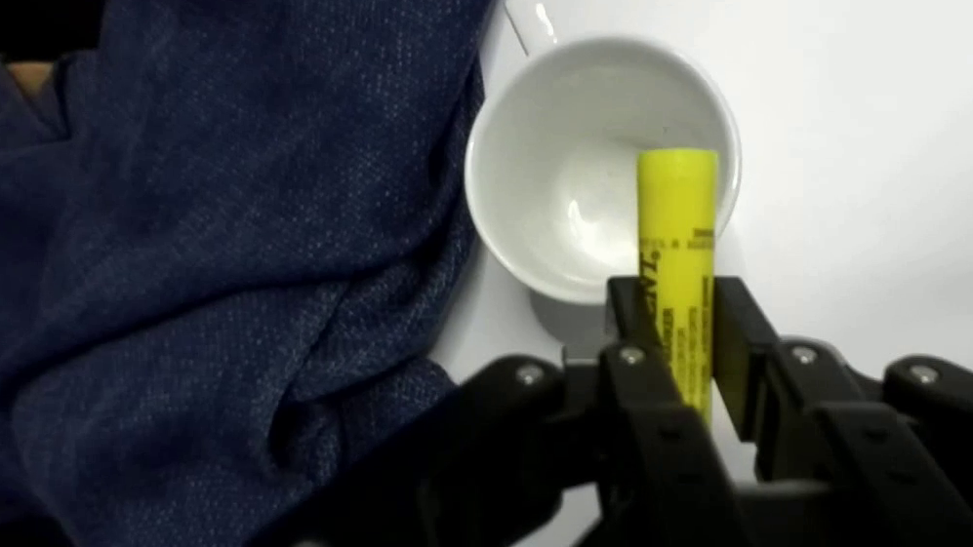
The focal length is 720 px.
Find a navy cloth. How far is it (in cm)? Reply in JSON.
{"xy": [192, 227], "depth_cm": 33.3}
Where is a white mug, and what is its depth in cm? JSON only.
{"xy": [609, 98], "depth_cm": 28.6}
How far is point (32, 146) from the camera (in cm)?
53.6
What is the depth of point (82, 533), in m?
0.31
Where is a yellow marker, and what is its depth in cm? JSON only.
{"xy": [674, 169], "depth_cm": 16.4}
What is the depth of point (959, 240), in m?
0.29
